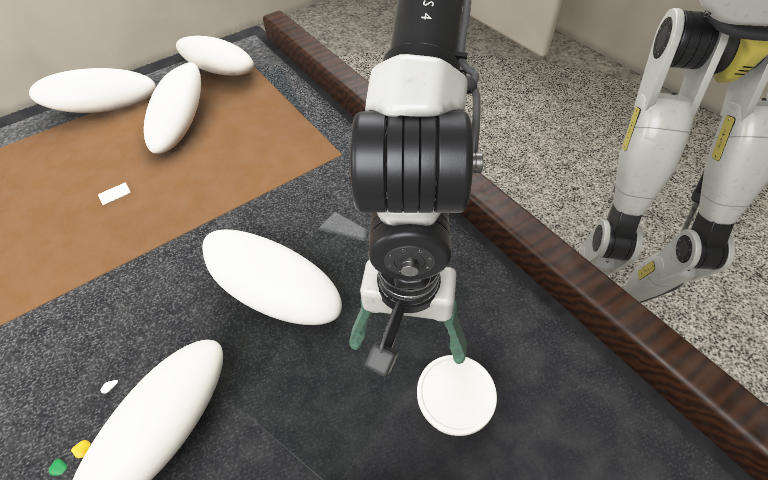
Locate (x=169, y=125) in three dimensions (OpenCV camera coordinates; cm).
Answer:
(-44.3, -23.6, 93.6)

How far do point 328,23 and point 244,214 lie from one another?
2.303 metres

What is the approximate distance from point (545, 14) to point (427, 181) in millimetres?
2043

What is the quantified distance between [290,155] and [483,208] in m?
0.423

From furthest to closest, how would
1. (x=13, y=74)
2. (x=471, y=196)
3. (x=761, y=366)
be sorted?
(x=13, y=74) > (x=761, y=366) > (x=471, y=196)

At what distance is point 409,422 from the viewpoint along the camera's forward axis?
0.623 meters

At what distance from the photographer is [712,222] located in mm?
1013

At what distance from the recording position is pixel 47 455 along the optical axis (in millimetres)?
610

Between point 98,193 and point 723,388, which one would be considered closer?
point 723,388

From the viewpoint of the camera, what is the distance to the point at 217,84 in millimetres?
1111

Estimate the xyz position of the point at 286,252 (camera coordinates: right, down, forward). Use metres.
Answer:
(-0.153, 0.020, 0.711)

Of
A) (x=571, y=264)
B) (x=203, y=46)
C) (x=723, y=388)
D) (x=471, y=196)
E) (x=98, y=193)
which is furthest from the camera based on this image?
(x=203, y=46)

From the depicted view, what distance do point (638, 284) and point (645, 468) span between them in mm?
829

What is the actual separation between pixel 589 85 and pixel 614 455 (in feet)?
7.128

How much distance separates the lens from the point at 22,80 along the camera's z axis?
226.5 centimetres

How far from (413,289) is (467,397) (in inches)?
9.14

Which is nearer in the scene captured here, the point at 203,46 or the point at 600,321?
the point at 600,321

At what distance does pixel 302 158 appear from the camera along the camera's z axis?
0.944m

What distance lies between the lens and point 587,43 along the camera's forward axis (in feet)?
8.300

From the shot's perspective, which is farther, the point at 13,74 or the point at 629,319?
the point at 13,74

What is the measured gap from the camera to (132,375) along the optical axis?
26.54 inches

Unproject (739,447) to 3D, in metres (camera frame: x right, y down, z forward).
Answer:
(0.443, 0.259, 0.565)

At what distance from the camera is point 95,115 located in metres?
1.051
